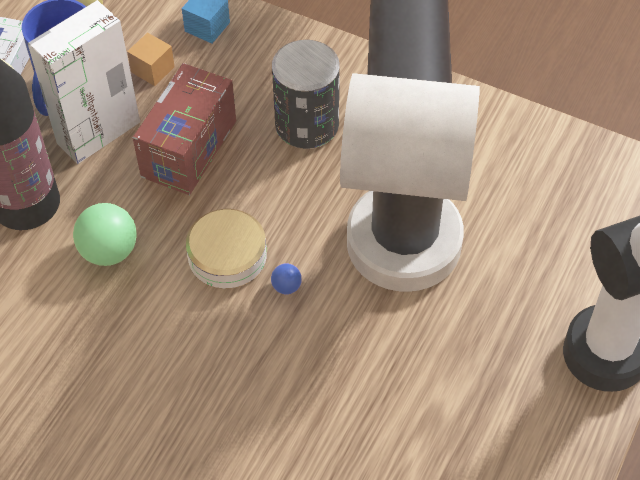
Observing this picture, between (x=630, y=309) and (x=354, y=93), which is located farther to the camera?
(x=630, y=309)

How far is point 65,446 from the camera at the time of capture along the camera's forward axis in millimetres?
1244

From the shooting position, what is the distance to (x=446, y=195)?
1.014 m

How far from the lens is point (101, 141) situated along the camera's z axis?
4.721 ft

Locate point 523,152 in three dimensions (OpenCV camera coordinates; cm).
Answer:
(23.3, -10.0, 144.1)

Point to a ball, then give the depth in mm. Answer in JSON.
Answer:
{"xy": [104, 234], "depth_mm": 1309}

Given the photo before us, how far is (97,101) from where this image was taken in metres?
1.387

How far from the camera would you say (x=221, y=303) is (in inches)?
52.48

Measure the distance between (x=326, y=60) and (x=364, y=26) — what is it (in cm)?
103.3

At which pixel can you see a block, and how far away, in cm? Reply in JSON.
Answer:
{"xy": [206, 18], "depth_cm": 150.5}

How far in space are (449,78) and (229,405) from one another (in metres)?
0.416

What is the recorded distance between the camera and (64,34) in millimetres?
1315

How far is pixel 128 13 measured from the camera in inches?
61.61

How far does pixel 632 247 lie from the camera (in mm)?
1097

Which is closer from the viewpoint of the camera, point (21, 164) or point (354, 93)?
point (354, 93)

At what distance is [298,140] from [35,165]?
0.977ft

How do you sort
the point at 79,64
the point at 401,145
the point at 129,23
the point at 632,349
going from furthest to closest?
1. the point at 129,23
2. the point at 79,64
3. the point at 632,349
4. the point at 401,145

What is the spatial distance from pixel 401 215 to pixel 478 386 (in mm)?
191

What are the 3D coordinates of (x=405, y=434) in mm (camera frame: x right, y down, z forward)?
(85, 193, 1248)
